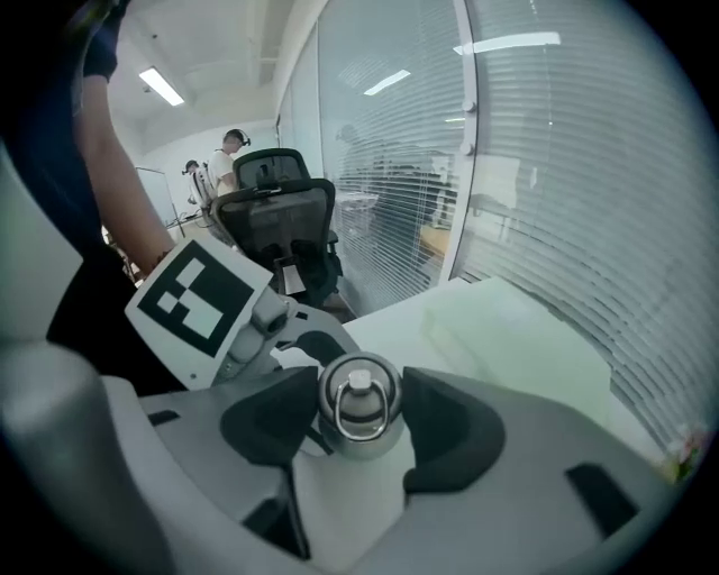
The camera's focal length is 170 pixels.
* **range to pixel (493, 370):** 16cm
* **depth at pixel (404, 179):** 51cm
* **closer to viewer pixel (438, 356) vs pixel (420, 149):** pixel (438, 356)
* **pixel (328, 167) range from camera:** 98cm
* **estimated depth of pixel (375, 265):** 86cm
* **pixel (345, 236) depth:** 108cm
